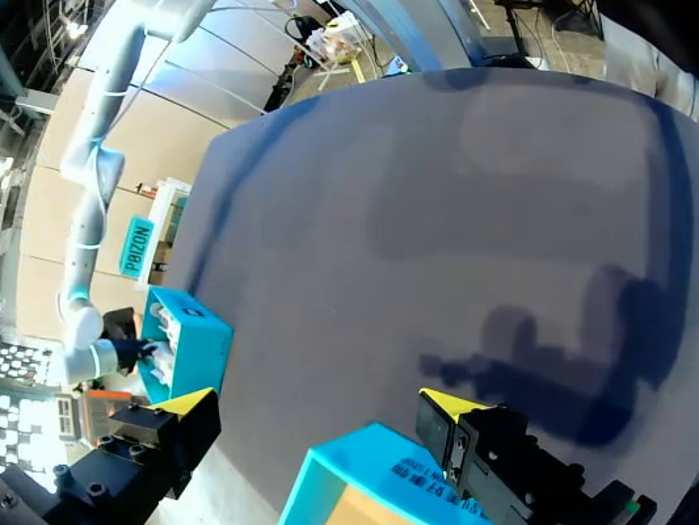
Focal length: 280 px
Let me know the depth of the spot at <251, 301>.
590 mm
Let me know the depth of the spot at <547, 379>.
247 mm
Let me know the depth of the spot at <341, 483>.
322 mm
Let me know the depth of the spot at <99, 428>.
1810 mm
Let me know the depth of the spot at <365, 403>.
377 mm
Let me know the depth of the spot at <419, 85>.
461 mm
